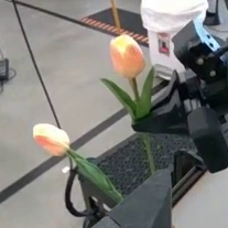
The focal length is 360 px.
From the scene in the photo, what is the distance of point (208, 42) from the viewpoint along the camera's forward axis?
34.3 centimetres

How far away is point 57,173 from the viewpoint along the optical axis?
6.705ft

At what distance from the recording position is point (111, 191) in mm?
507

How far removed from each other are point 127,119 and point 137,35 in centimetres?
126.9

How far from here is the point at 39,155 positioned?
2.179 m

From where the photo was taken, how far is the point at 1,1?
14.564ft

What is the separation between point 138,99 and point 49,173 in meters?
1.709

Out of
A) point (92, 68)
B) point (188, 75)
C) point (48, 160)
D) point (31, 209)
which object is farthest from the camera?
point (92, 68)

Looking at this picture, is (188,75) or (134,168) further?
(134,168)

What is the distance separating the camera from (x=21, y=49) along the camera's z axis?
340.5cm

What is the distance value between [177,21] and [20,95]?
1.270 meters

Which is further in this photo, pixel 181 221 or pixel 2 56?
pixel 2 56

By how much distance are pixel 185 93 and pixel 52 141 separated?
0.167 m

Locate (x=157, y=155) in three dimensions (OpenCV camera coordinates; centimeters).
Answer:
(15.0, 14.4, 121.6)

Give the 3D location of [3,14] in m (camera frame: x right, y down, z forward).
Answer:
(-1.155, -1.060, 4.108)

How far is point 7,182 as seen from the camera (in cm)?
203.2

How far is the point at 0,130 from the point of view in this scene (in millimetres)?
2427
